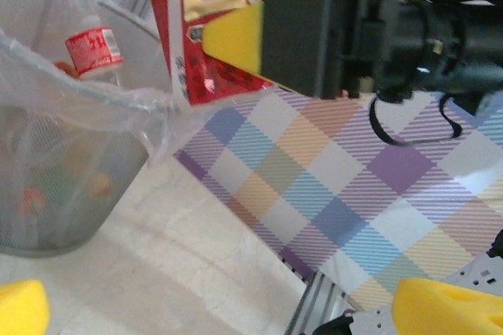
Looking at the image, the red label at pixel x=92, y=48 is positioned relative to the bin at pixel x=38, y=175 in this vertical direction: up.
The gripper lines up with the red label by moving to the left.
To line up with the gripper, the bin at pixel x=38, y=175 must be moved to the right in this image.
